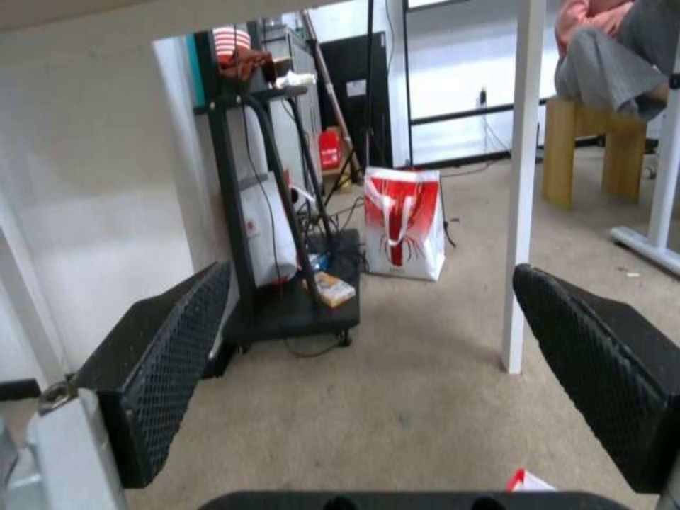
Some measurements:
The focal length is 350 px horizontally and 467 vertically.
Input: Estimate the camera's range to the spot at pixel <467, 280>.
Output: 1252 millimeters.
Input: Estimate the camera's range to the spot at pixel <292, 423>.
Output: 808 millimeters.
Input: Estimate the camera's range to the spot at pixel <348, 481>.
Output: 660 millimeters.
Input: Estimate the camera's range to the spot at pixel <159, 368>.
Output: 75 millimeters.
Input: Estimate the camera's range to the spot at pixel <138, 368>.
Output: 70 millimeters.
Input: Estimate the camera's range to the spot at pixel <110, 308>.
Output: 953 millimeters.
